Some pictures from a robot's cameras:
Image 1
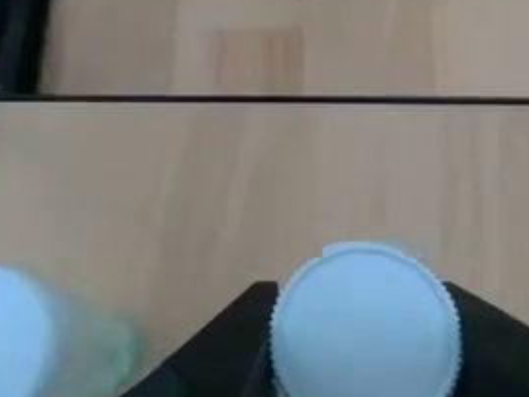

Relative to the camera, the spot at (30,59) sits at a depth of 24.1 centimetres.
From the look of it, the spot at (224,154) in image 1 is 17.7 centimetres from the camera.
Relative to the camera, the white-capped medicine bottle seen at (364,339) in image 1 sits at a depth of 8.7 centimetres.
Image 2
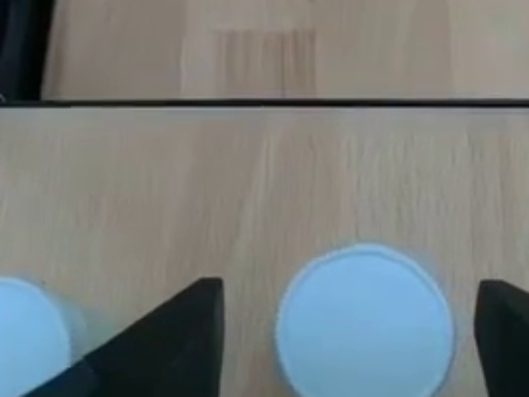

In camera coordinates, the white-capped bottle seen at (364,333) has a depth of 9.3 centimetres.
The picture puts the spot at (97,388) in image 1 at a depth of 14.9 centimetres.
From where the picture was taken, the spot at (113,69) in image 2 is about 23.0 centimetres away.
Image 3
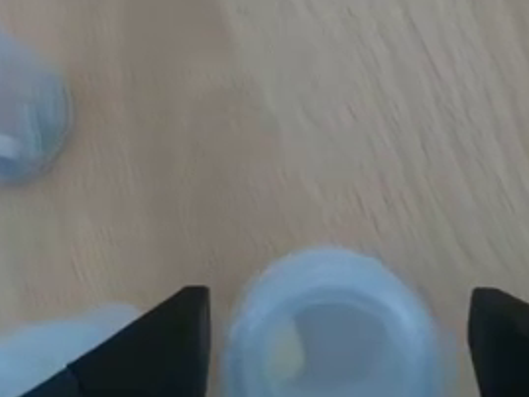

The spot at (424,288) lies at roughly 14.7 centimetres from the camera.
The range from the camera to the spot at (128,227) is 15.5 centimetres.
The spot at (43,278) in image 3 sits 15.6 centimetres from the camera.
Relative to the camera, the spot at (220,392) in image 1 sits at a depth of 6.9 centimetres.
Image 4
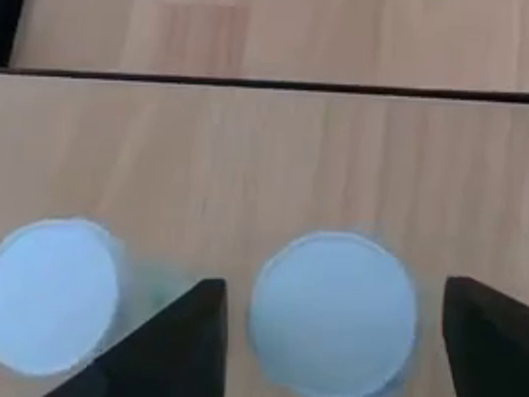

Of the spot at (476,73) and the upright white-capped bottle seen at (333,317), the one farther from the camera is the spot at (476,73).
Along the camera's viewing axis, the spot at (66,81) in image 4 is 19.1 centimetres out.
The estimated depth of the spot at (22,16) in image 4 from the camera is 26.0 centimetres.
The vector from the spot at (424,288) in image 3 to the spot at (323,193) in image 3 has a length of 3.2 centimetres.
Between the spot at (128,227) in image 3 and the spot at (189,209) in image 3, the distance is 1.5 centimetres.
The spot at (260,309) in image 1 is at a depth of 9.4 centimetres.
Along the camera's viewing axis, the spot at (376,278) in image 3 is 13.9 centimetres out.
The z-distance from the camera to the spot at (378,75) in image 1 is 22.8 centimetres.
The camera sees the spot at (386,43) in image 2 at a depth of 22.4 centimetres.
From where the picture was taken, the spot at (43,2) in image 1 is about 24.9 centimetres away.
